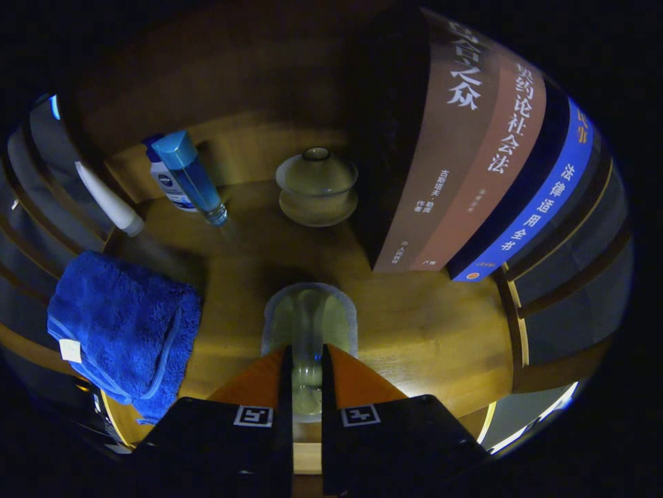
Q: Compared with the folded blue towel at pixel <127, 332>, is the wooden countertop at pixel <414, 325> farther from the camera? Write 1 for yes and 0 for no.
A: 1
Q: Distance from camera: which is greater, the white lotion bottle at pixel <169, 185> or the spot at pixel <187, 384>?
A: The white lotion bottle at pixel <169, 185> sits farther back.
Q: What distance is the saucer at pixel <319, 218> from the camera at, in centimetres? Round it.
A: Estimated at 23 centimetres.
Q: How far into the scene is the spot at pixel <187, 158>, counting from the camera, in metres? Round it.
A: About 0.16 metres.
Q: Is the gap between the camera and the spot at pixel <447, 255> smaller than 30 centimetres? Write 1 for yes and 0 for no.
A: 1
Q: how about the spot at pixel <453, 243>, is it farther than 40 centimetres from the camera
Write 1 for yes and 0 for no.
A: 0
